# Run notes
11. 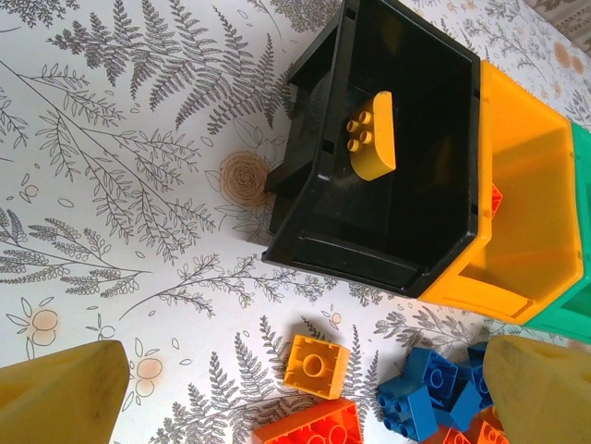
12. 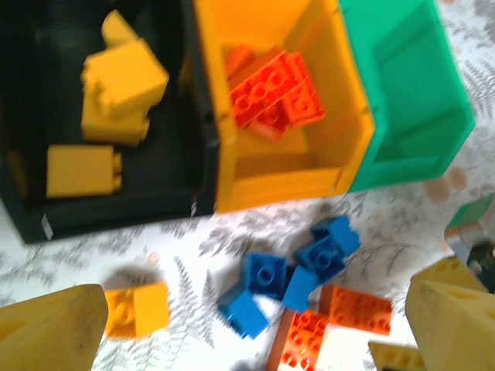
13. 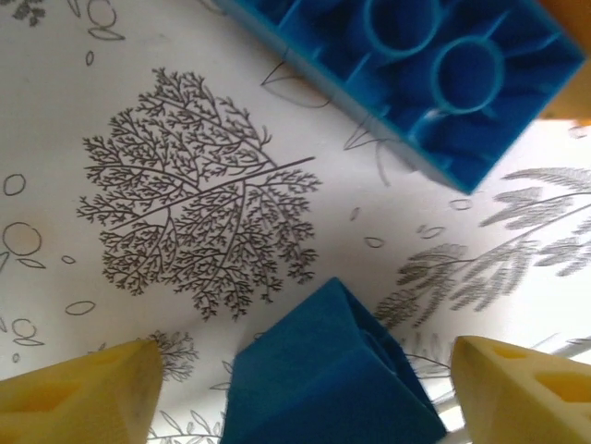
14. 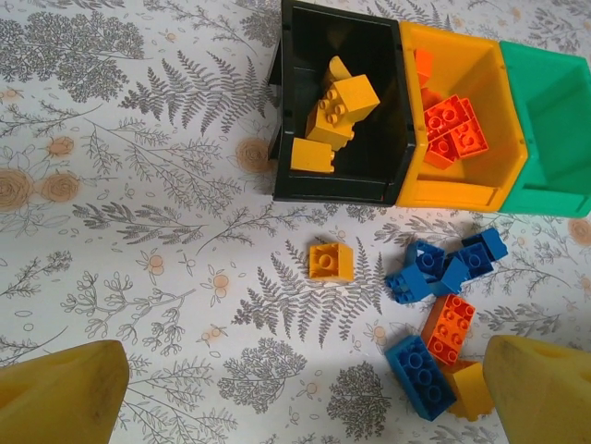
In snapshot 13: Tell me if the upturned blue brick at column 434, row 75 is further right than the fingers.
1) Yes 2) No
1
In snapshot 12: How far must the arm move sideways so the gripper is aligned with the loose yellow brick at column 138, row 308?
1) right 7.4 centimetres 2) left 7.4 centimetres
2
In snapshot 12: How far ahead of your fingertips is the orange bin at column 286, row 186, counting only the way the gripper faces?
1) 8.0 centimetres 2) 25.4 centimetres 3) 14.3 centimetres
3
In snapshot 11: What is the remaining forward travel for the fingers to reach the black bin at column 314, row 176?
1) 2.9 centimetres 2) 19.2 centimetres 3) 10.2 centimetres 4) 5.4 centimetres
3
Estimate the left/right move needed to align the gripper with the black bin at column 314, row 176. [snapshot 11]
Right 0.6 centimetres
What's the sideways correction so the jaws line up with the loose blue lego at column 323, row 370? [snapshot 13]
Right 0.3 centimetres
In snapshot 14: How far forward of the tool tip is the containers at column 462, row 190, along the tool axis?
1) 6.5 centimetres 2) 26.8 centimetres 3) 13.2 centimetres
2
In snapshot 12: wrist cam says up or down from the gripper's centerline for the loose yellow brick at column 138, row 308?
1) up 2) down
2
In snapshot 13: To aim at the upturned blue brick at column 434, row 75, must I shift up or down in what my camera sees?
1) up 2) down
1
